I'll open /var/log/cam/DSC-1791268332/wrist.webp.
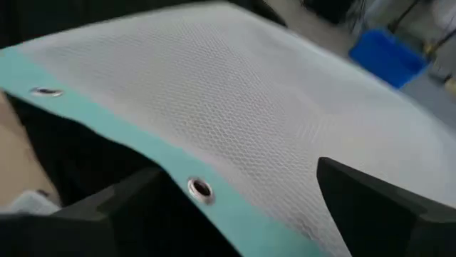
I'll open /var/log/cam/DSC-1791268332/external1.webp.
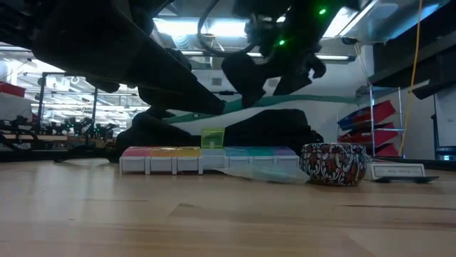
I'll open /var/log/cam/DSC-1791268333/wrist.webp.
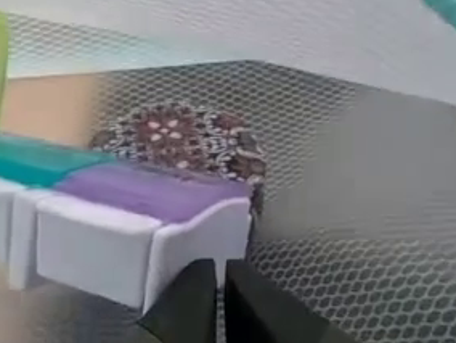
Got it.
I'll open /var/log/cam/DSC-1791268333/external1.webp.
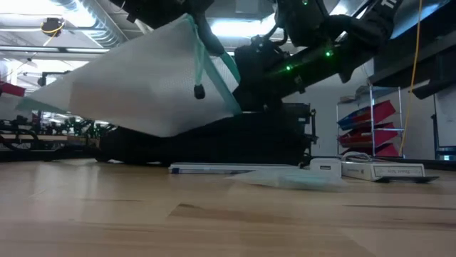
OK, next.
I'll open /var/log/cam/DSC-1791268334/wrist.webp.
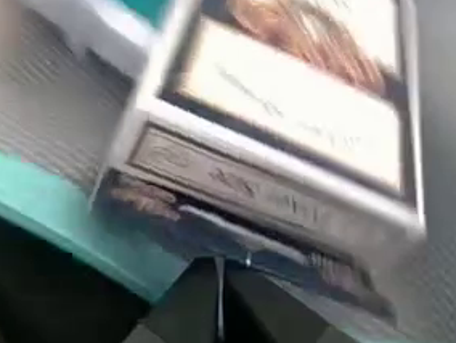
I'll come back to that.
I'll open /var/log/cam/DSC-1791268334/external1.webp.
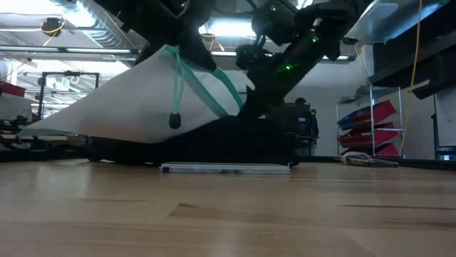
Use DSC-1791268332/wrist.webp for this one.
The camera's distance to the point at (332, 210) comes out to 4 in.
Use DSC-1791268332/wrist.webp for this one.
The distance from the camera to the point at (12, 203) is 7 in.
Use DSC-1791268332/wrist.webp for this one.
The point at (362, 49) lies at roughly 82 in from the camera.
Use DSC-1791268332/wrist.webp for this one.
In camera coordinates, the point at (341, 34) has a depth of 97 in.
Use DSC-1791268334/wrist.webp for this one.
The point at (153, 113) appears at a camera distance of 4 in.
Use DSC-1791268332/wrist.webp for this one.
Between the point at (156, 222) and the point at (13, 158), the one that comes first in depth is the point at (156, 222).
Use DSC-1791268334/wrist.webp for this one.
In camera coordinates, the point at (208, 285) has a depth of 3 in.
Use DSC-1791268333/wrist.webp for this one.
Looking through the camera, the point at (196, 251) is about 4 in away.
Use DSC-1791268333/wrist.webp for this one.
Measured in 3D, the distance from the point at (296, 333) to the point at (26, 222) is 2 in.
